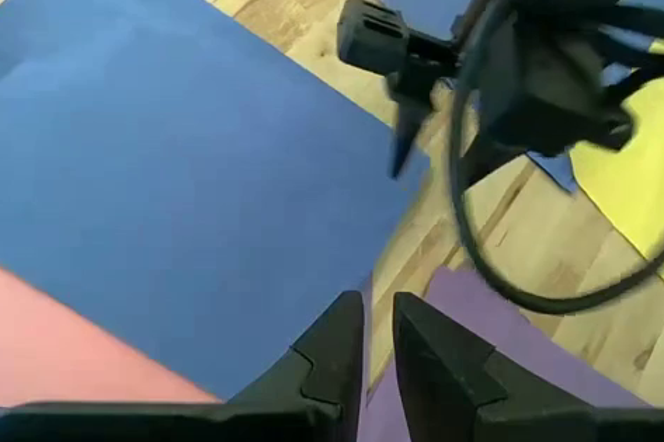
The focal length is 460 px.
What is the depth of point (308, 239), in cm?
32.6
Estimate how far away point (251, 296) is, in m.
0.306
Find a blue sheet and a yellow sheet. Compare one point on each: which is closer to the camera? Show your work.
Blue sheet: at (114, 143), depth ≈ 30.3 cm
Yellow sheet: at (635, 180), depth ≈ 42.6 cm
Depths: 30.3 < 42.6
Answer: blue sheet
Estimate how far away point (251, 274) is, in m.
0.310
